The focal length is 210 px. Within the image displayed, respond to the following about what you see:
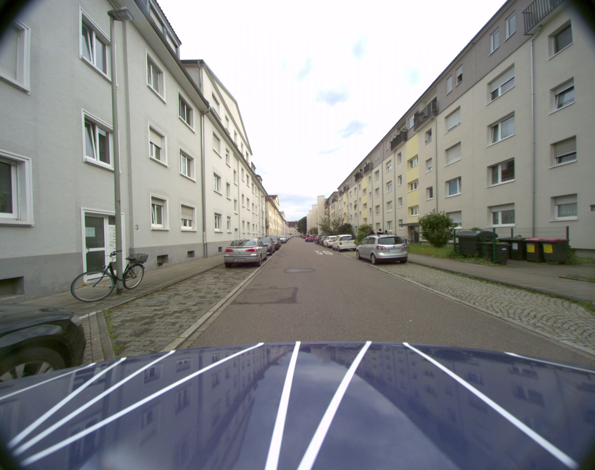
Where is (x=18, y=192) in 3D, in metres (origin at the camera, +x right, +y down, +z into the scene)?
(-6.44, -1.02, 4.79)

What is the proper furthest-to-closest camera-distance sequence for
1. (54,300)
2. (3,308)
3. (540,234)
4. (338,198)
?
(338,198) → (540,234) → (54,300) → (3,308)

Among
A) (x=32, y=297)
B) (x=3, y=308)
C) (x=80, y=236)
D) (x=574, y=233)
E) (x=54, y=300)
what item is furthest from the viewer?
(x=574, y=233)

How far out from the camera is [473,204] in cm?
1533

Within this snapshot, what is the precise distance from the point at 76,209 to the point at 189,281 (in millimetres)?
3829

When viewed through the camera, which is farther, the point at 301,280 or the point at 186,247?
the point at 186,247

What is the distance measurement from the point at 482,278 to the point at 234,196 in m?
19.4

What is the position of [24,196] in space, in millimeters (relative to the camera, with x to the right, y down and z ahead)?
(-6335, -940, 4831)

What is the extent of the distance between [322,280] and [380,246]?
15.0ft

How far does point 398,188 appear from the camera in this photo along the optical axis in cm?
2641

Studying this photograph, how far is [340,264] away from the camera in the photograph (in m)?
11.8

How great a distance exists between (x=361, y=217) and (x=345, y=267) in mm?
32876

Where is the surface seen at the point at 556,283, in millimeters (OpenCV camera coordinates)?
(7778, 1383, 6296)

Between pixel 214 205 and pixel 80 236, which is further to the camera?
pixel 214 205

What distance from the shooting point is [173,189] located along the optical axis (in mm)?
10675

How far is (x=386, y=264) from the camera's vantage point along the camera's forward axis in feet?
37.7

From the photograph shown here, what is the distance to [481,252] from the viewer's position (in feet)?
31.2

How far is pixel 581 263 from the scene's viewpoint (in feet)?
29.0

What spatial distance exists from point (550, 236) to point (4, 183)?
20.6 meters

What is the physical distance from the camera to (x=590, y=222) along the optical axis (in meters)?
9.29

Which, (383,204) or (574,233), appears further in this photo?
(383,204)

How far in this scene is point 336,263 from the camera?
1202 centimetres

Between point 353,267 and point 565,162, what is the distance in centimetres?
1229
